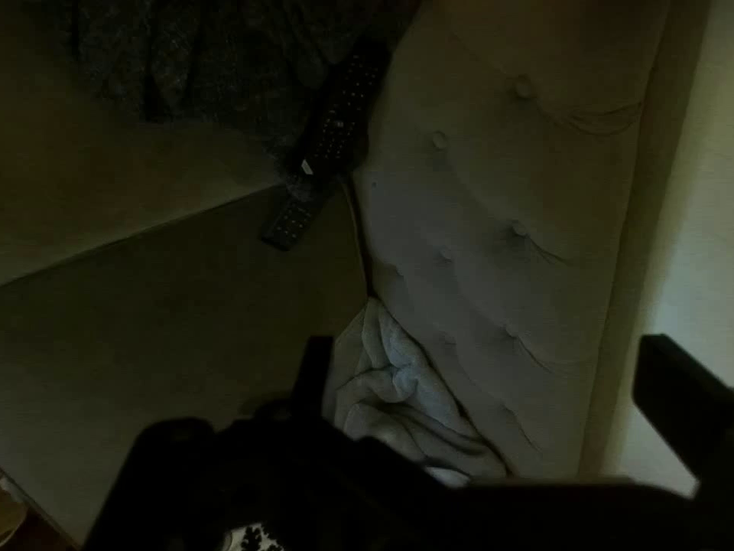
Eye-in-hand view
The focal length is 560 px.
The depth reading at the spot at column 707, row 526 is 7.3 centimeters.
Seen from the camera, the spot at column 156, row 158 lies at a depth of 60.2 centimeters.
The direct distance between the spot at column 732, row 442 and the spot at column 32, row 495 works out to 90.7 centimeters.
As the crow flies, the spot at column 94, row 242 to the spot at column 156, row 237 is 6.5 centimeters.
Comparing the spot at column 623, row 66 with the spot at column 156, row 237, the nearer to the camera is the spot at column 623, row 66.
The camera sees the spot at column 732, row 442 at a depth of 9.4 centimeters.
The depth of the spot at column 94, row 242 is 63.5 centimeters.
